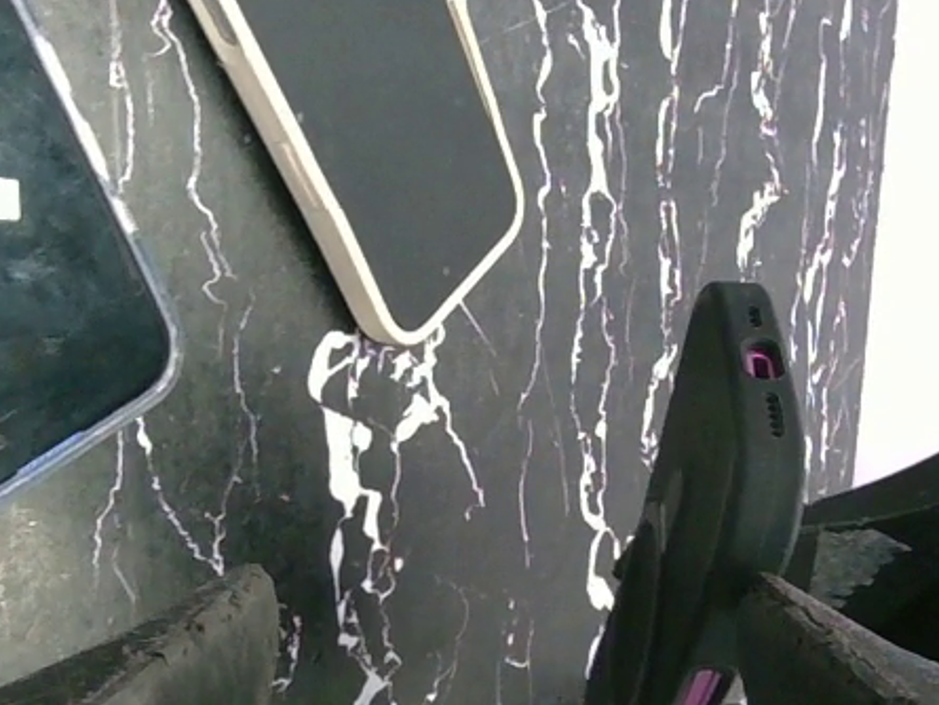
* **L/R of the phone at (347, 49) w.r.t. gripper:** left
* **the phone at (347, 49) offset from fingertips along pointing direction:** 140 mm
